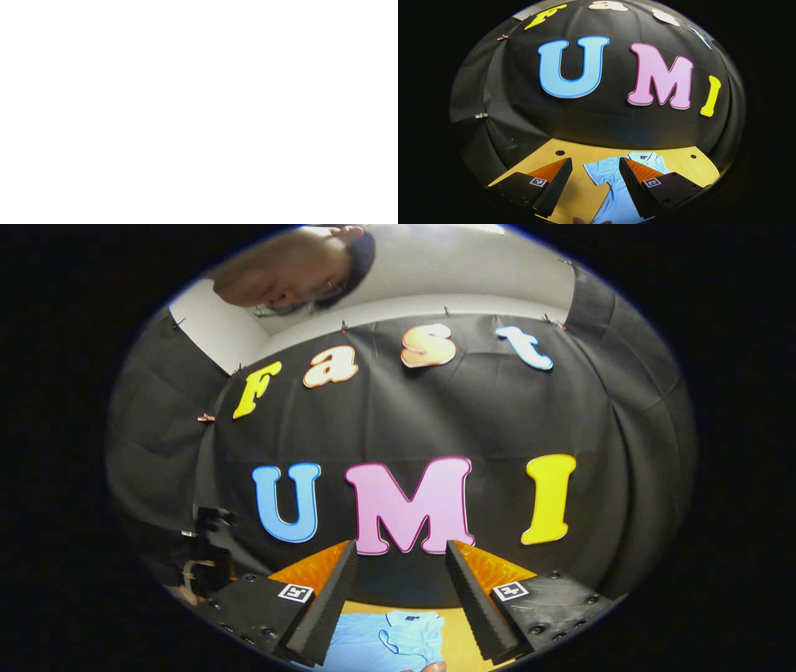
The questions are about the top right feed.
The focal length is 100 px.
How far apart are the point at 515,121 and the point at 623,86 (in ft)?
2.17

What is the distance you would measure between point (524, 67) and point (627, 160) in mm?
625

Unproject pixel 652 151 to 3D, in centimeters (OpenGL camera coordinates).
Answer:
(35.0, -26.4, -50.6)

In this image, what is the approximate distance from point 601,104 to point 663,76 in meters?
0.32

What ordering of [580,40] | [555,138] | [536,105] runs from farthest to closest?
[555,138] > [536,105] > [580,40]

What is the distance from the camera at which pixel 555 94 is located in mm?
420

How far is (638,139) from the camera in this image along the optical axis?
0.49 meters

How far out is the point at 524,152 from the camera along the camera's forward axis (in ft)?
1.70

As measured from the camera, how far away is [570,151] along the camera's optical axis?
532 mm

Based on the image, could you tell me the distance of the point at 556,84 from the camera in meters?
0.40

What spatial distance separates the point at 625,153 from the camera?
53.1 cm

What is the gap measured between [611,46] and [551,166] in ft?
1.53

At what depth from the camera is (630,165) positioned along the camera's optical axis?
4.43 inches

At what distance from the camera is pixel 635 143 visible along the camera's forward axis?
19.82 inches

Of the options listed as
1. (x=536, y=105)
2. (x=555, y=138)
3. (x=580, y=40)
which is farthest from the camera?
(x=555, y=138)

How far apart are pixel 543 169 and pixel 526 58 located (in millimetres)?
584

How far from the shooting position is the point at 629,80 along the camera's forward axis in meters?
0.37

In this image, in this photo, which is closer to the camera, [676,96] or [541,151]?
[676,96]

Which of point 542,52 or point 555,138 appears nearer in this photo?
point 542,52

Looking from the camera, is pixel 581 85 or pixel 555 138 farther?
pixel 555 138

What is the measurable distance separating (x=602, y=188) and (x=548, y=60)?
0.67 m

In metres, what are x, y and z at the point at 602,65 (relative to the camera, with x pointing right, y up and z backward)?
(0.023, 0.221, -0.358)

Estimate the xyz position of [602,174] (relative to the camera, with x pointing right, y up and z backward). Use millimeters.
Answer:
(29, -314, -374)
